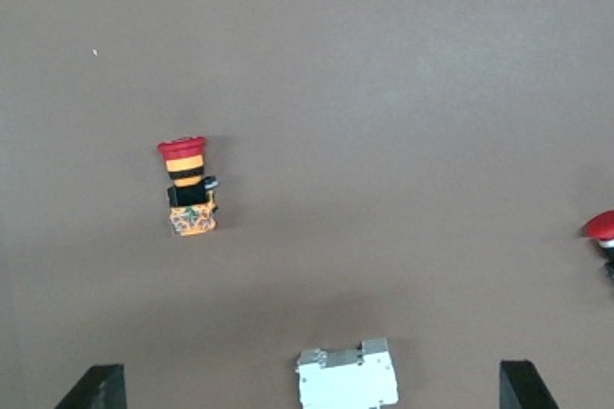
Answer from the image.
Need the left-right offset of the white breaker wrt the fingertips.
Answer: 0.006m to the right
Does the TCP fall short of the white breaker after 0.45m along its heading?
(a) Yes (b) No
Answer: b
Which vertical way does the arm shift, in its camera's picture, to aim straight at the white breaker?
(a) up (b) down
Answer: b
